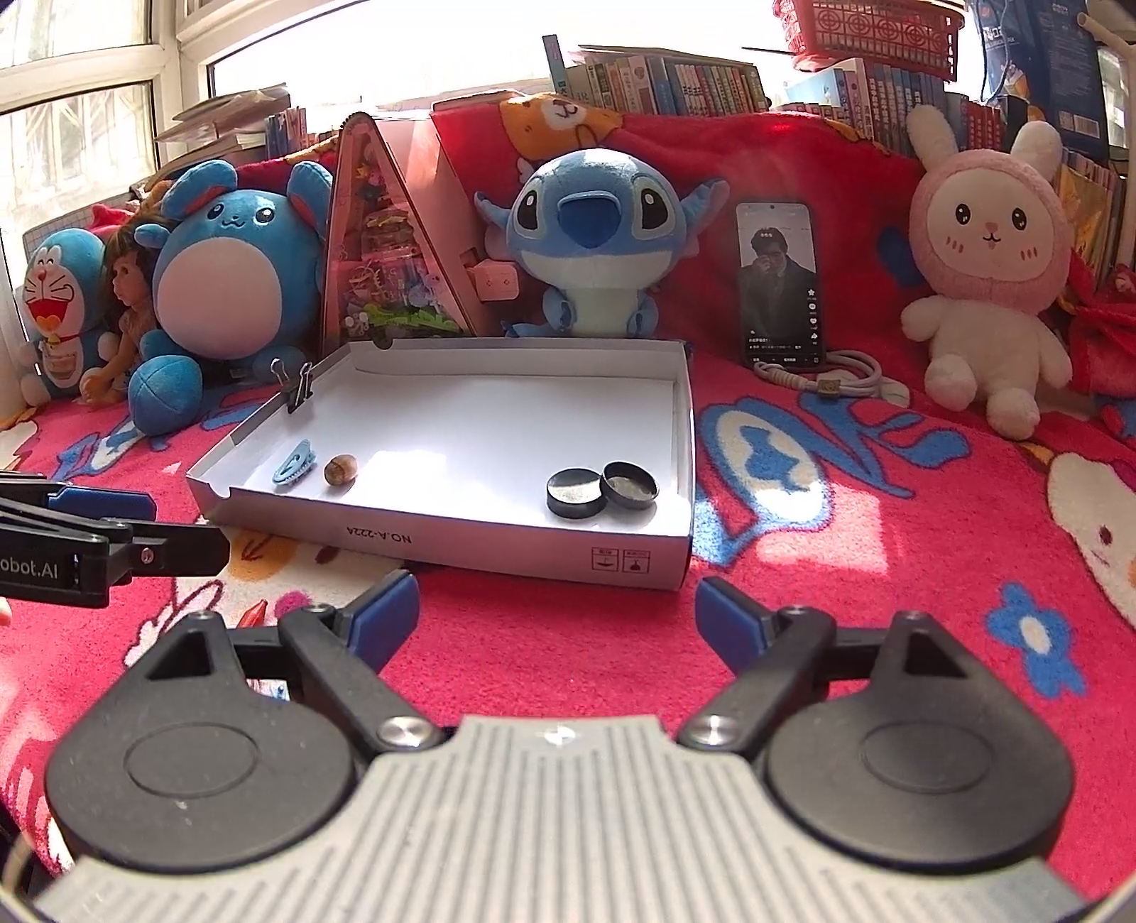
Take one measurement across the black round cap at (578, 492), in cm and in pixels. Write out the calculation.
Actual size ≈ 3.0 cm
Edge pixels: (547, 496), (602, 490)
Size in the image = √((602 - 547)² + (496 - 490)²) = 55 px
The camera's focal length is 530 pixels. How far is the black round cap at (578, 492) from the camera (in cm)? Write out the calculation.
Depth = focal length · actual size / size in the image = 530 · 3.0 / 55 = 28.9 cm
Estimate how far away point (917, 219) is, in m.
0.365
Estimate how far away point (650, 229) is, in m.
0.377
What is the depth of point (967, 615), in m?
0.198
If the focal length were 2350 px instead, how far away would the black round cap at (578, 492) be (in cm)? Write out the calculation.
Depth = focal length · actual size / size in the image = 2350 · 3.0 / 55 = 128.2 cm
